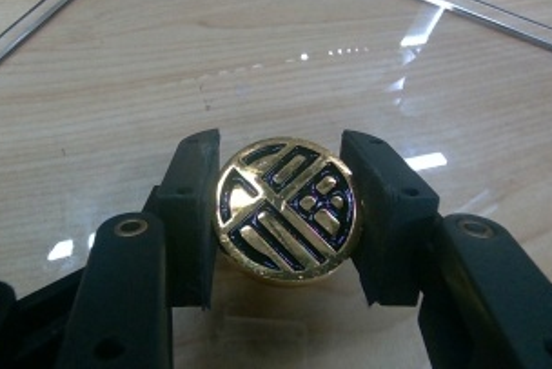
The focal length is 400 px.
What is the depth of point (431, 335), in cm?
7.1
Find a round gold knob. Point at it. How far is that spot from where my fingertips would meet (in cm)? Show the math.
Where the fingertips would meet: pixel (277, 177), depth ≈ 11.4 cm
Round gold knob: pixel (287, 229), depth ≈ 7.5 cm
Forward = object depth - fingertip depth = 7.5 - 11.4 = -3.9 cm
Right of the fingertips ≈ -0.1 cm
Down from the fingertips ≈ 0.7 cm
Distance = √(forward² + right² + down²) = √((-3.9)² + (-0.1)² + 0.7²) = 4.0 cm
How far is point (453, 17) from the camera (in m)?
0.160
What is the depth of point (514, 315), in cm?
5.1
